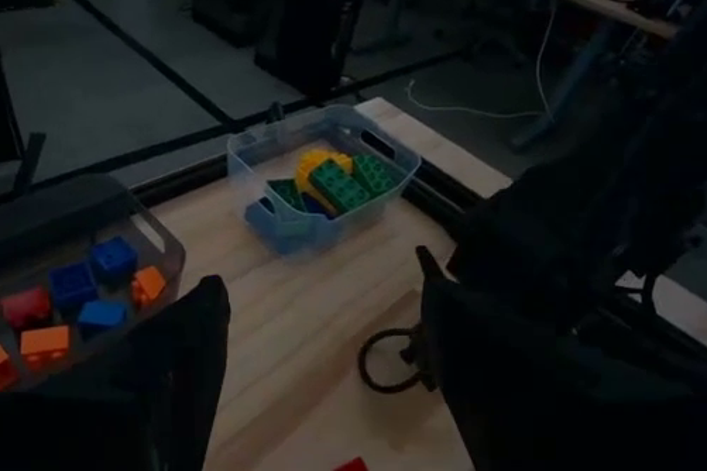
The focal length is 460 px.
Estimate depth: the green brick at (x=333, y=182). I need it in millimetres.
487 mm
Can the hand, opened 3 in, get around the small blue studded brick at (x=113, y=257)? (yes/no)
yes
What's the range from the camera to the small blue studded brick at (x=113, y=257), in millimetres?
411 mm
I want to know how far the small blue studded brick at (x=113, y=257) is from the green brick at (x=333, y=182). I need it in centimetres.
23.2 cm
